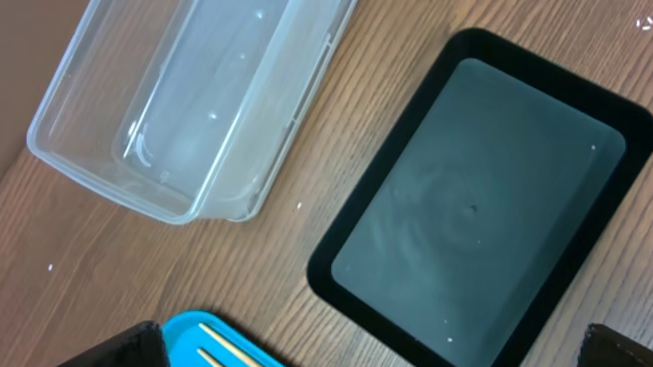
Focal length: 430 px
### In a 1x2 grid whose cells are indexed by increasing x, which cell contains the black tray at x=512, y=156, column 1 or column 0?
Column 1.

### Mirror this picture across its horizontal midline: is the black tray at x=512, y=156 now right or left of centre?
Right.

